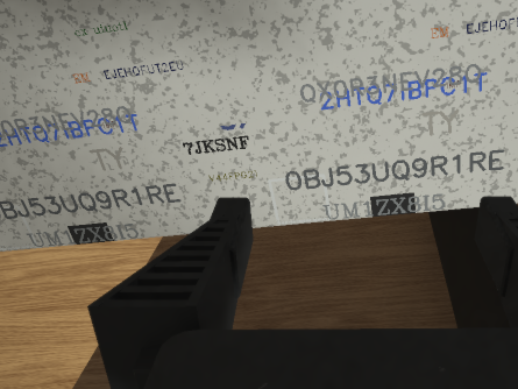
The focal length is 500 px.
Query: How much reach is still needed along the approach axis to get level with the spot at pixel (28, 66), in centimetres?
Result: About 12.9 cm, forward only.
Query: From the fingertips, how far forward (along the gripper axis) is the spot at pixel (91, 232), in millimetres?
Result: Approx. 130 mm.
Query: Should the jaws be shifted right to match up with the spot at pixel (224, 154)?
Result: no
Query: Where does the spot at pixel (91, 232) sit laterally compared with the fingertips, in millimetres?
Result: Approximately 153 mm to the left.
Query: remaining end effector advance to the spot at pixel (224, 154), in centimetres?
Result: Looks like 12.6 cm.
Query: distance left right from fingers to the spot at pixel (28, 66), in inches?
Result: Roughly 6.4 in to the left.
